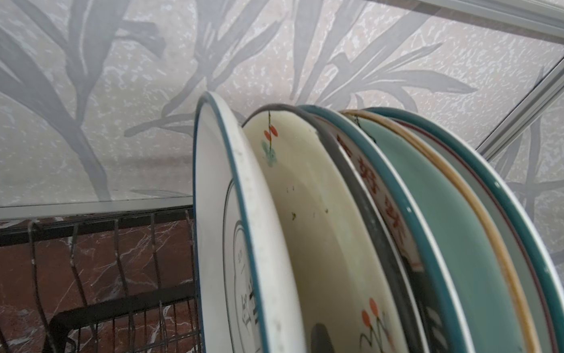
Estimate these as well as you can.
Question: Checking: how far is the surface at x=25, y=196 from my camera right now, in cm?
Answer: Approximately 46 cm.

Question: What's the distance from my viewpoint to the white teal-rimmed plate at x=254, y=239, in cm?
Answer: Approximately 6 cm.

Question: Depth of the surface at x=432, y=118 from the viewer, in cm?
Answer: Approximately 53 cm.

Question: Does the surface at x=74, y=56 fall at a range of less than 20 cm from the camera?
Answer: No.

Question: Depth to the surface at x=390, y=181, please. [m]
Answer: Approximately 0.08 m.

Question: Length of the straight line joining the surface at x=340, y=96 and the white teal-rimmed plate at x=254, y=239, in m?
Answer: Approximately 0.42 m.

